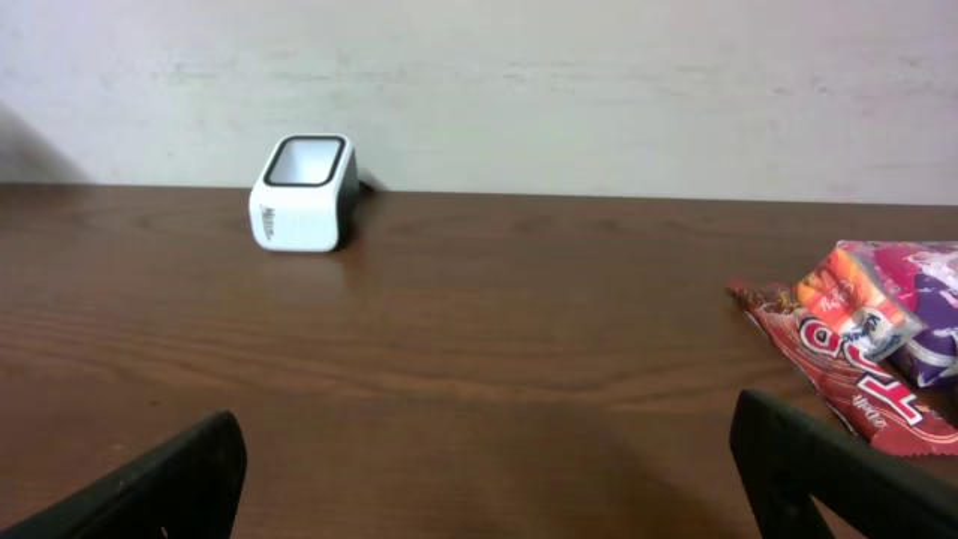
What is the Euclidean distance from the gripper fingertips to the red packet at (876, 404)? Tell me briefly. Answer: Close to 310 mm.
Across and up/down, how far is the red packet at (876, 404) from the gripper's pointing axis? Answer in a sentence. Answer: You'd move 238 mm to the right and 122 mm down.
